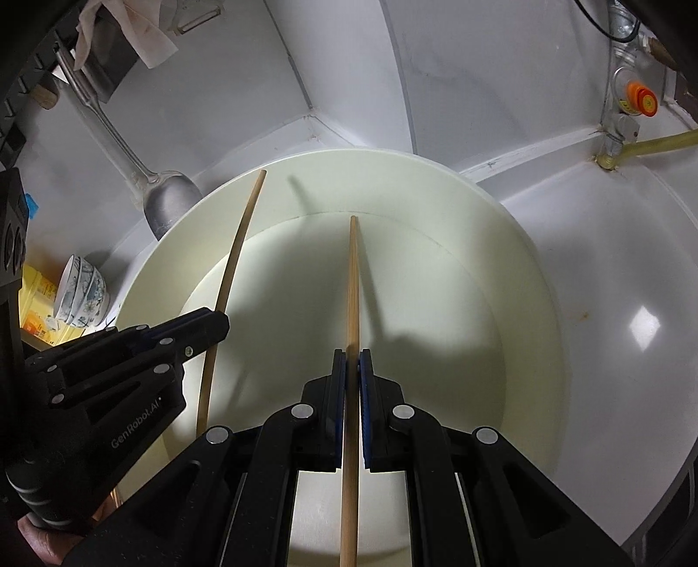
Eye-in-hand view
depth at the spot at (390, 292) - 16.7 centimeters
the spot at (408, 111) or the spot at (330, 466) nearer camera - the spot at (330, 466)
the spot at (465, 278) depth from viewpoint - 15.6 centimeters
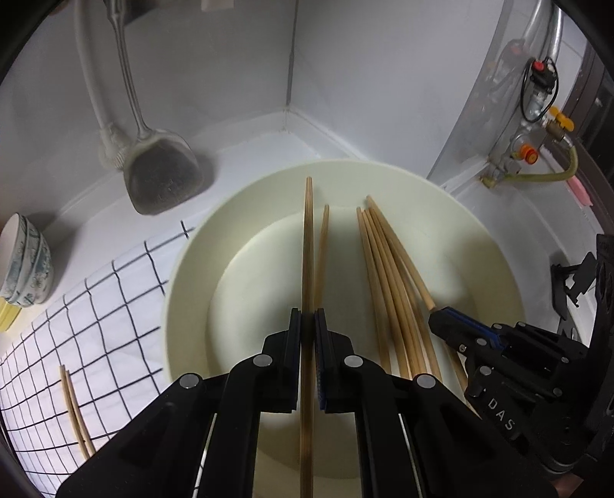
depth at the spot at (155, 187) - 21.7 centimeters
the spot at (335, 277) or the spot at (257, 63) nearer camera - the spot at (335, 277)
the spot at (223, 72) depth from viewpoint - 23.2 centimeters
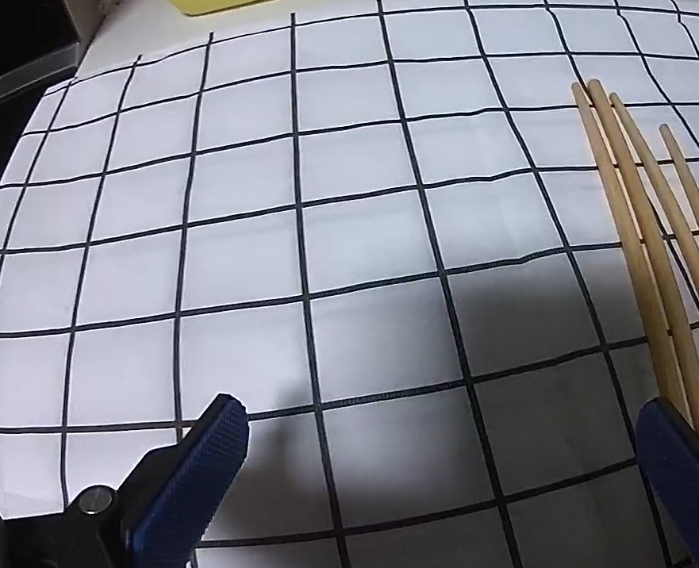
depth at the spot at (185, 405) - 15.0 centimeters
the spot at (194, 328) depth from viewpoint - 16.4 centimeters
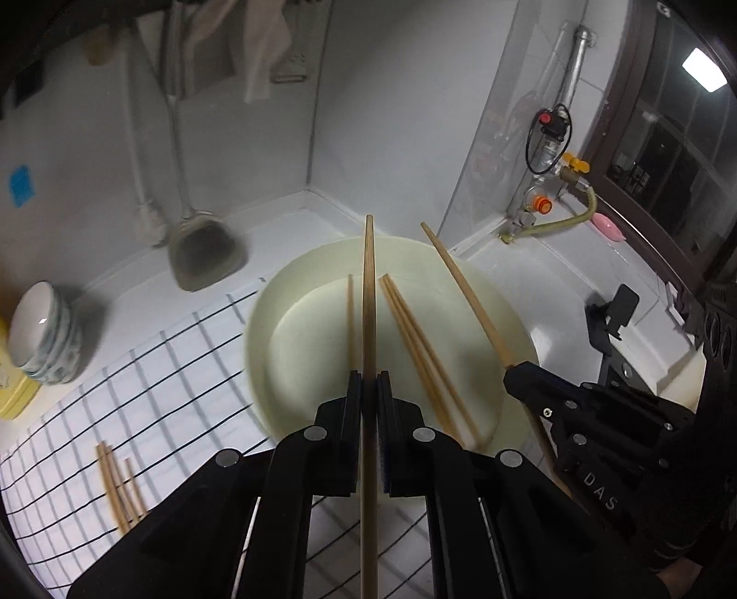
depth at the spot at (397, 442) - 7.8 centimeters
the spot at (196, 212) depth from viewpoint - 28.8 centimeters
